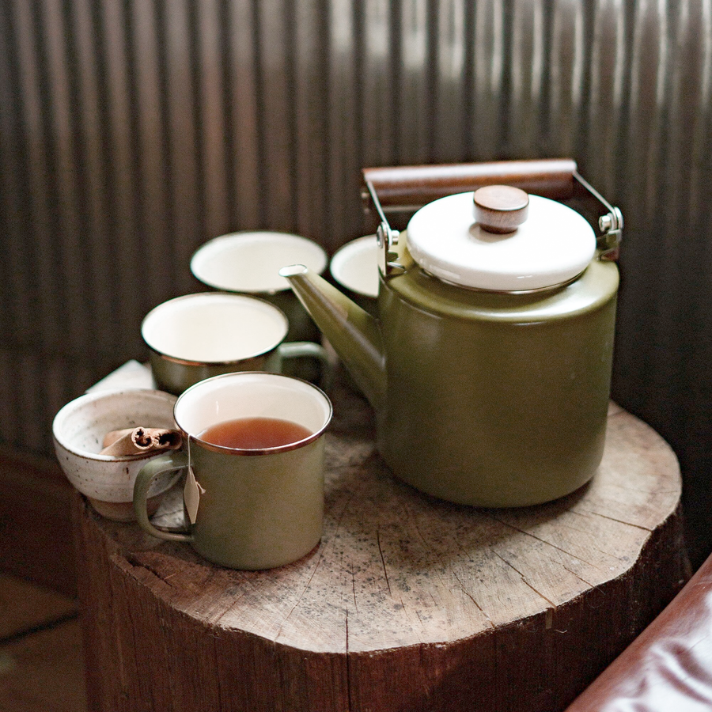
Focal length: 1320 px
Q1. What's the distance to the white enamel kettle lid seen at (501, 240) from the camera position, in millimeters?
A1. 792 mm.

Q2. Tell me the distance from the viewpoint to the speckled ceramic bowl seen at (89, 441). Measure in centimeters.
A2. 85.8 cm.

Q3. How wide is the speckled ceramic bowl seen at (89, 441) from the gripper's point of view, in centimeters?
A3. 8.0 cm.

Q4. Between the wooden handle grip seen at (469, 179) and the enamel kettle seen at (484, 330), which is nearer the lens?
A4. The enamel kettle.

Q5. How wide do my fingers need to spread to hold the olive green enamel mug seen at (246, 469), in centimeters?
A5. 10.2 cm.

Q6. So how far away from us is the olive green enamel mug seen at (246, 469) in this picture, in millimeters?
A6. 755 mm.

